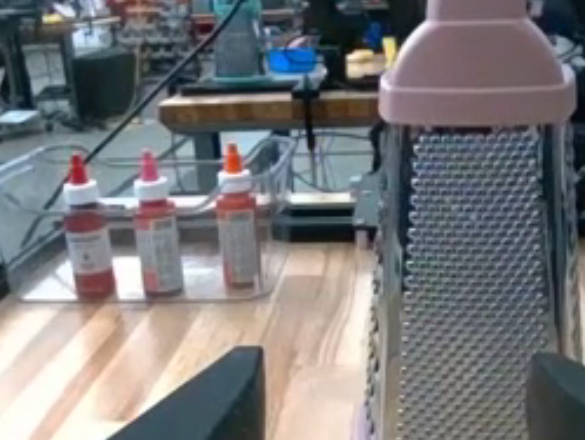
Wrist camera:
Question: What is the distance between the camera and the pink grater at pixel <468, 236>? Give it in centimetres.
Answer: 31.8 cm.

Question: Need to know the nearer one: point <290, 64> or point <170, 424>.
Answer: Point <170, 424>.

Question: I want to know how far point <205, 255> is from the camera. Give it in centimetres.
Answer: 66.6 cm.

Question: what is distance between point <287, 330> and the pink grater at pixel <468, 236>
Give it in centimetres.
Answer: 28.2 cm.

